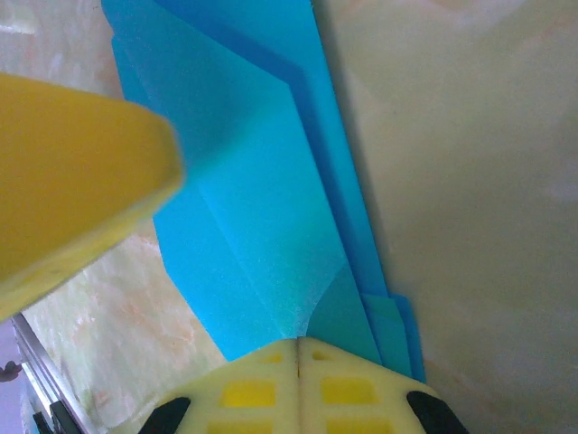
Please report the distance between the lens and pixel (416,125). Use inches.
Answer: 2.5 in.
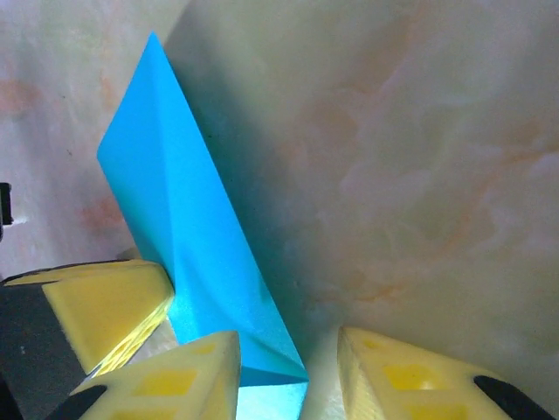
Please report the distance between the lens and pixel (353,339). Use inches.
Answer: 3.2 in.
